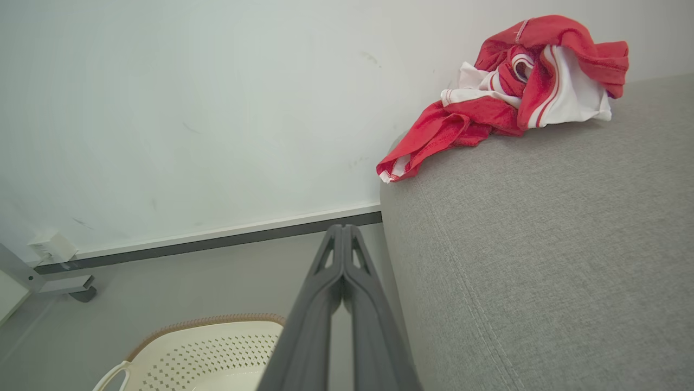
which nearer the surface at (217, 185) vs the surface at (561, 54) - The surface at (561, 54).
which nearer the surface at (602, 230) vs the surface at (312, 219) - The surface at (602, 230).
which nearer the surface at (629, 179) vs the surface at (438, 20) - The surface at (629, 179).
